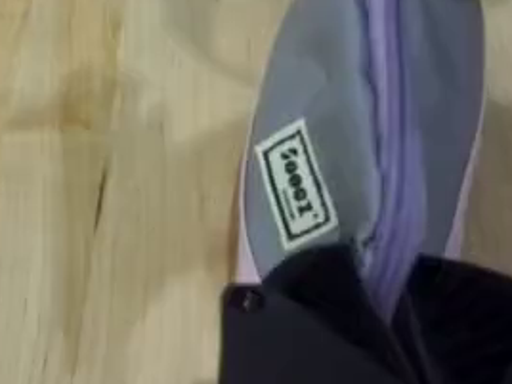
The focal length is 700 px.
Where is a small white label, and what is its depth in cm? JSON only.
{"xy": [295, 182], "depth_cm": 20.6}
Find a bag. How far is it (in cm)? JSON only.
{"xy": [358, 163], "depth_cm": 19.1}
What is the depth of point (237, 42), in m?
0.33
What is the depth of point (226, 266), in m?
0.27
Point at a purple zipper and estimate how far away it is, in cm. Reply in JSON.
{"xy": [392, 255], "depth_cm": 18.2}
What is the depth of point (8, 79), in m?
0.32
